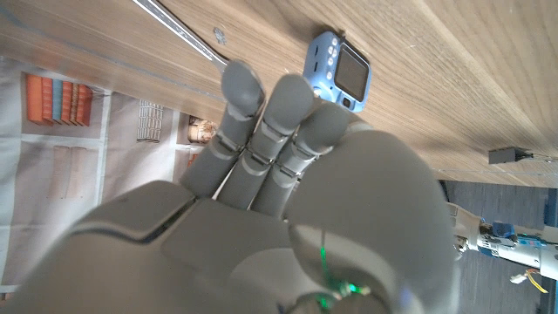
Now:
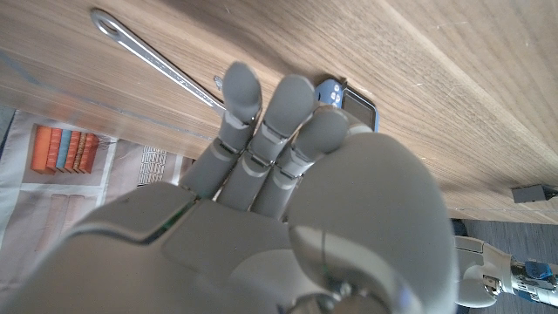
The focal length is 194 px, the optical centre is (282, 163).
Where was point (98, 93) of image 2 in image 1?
[90, 41]
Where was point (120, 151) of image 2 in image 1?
[116, 104]
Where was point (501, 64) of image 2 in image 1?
[487, 29]
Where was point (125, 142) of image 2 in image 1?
[120, 95]
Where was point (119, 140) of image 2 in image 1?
[114, 93]
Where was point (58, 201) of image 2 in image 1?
[61, 152]
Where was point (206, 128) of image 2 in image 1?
[204, 83]
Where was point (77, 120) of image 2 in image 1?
[67, 69]
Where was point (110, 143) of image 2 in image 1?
[104, 96]
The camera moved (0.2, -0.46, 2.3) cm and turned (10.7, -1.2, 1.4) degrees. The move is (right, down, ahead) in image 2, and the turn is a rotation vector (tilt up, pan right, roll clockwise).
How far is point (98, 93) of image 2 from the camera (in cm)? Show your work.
Same point in image 1: (90, 41)
Lens distortion: small, but non-square pixels can throw off triangulation
Estimated depth ≈ 31.1 cm
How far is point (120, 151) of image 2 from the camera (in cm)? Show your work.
Same point in image 1: (116, 104)
Lens distortion: small
Without the rotation = (116, 104) rotated by (-10.7, 1.2, -1.4) degrees = (128, 146)
Shift in x = 128 − 120 = 8 px, too small to triangulate
Estimated depth ≈ 56.7 cm
